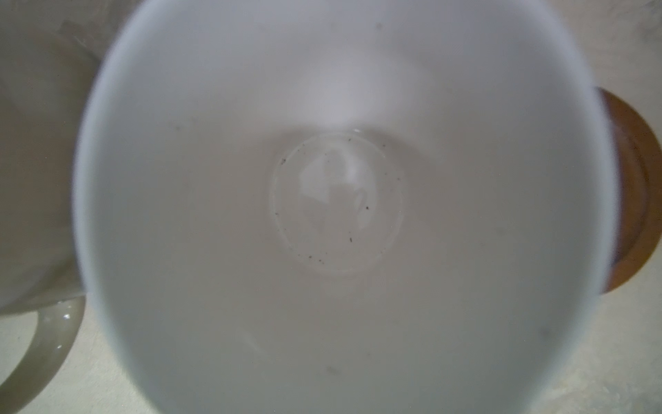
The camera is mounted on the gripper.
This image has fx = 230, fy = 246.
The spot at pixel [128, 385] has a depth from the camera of 0.143 meters.
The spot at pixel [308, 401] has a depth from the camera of 0.062 meters.
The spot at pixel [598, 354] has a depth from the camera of 0.133 meters.
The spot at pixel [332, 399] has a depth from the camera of 0.061 meters.
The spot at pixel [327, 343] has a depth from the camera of 0.071 meters.
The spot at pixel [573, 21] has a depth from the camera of 0.136 meters.
